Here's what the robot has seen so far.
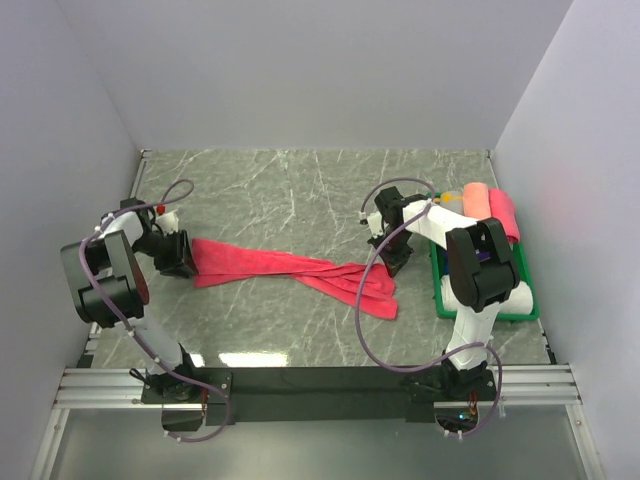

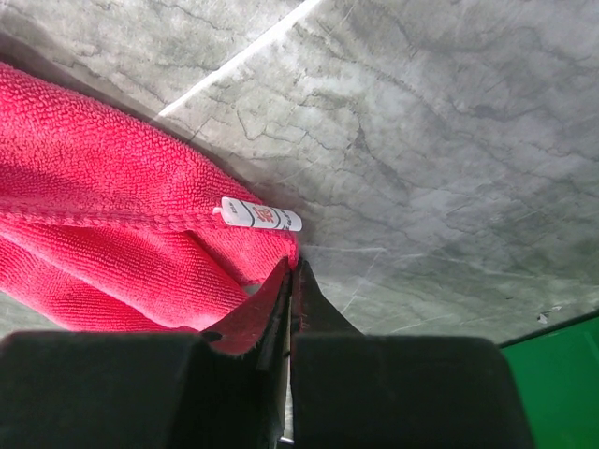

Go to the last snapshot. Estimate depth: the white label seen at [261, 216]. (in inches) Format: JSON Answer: {"value_in": 4.5}
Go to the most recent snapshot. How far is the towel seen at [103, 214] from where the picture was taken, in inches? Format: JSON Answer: {"value_in": 4.5}
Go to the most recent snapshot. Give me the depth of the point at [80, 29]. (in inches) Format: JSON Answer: {"value_in": 3.6}
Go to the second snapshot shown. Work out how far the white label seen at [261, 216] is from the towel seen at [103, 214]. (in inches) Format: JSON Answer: {"value_in": 2.0}
